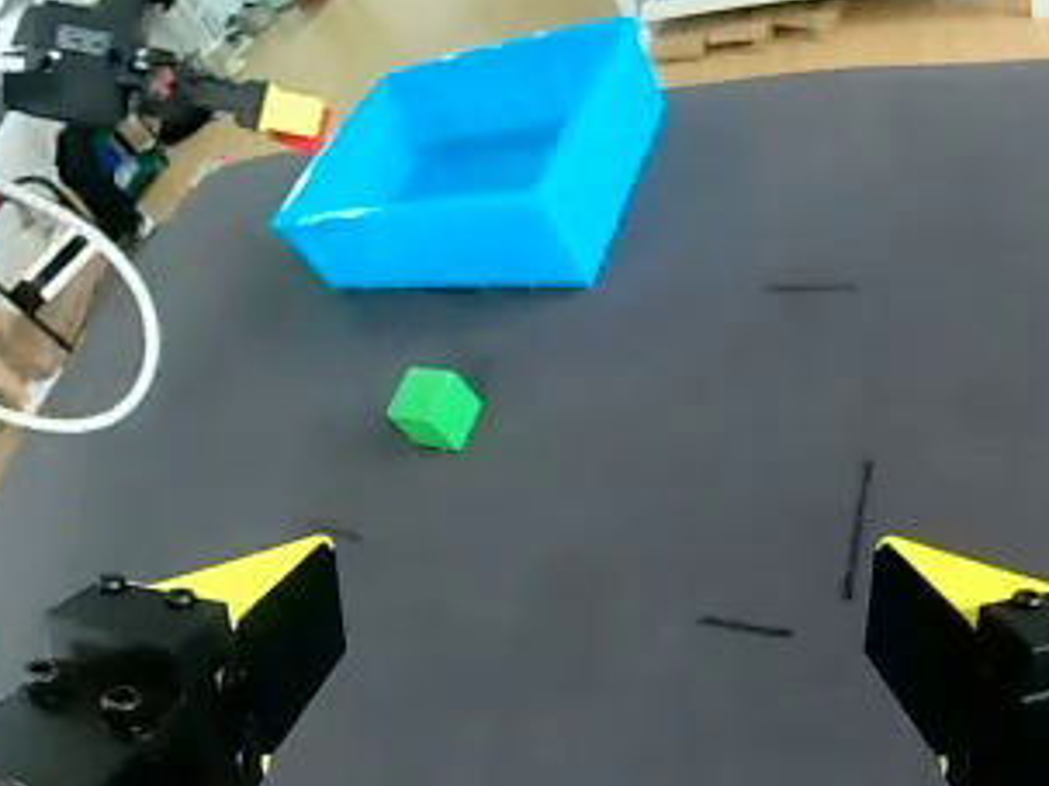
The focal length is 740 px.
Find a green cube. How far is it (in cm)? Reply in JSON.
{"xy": [434, 406], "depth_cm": 34.8}
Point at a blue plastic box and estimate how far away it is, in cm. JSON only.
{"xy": [486, 164], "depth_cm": 52.7}
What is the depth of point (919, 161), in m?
0.37
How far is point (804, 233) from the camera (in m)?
0.37
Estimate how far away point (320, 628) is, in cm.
10.1
